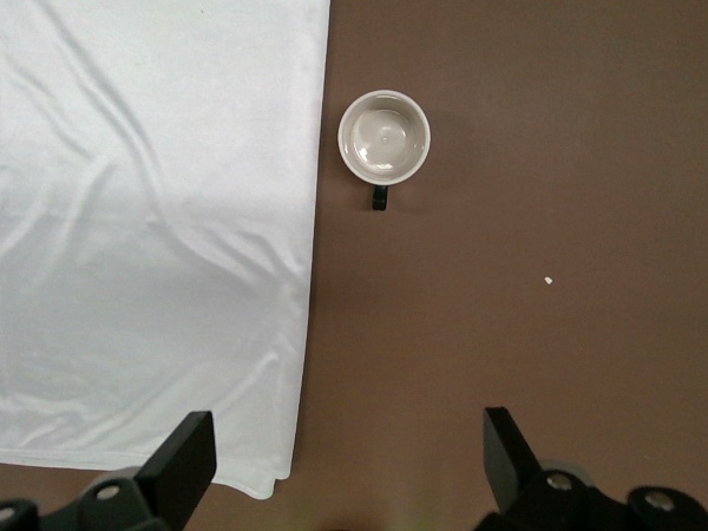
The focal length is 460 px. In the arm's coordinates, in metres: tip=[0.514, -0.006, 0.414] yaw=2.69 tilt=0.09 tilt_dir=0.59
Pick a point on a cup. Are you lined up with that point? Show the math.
Cup: at (384, 130)
Going straight down, the gripper lands at: (383, 233)
Offset right in the picture ≈ 0.002 m
Offset up in the picture ≈ 0.126 m
Picture right, in the arm's axes = (cos(yaw), sin(yaw)) = (cos(2.69), sin(2.69)) = (-0.900, 0.436)
Picture up, in the arm's axes = (-sin(yaw), cos(yaw)) = (-0.436, -0.900)
Move = offset right · picture right + offset up · picture up = 0.002 · (-0.900, 0.436) + 0.126 · (-0.436, -0.900) = (-0.057, -0.113) m
Target = tip + move = (0.514, -0.006) + (-0.057, -0.113) = (0.457, -0.119) m
Length of the move = √((-0.057)² + (-0.113)²) = 0.127 m
Lined up (within 0.02 m)? 0.127 ≥ 0.02, so no
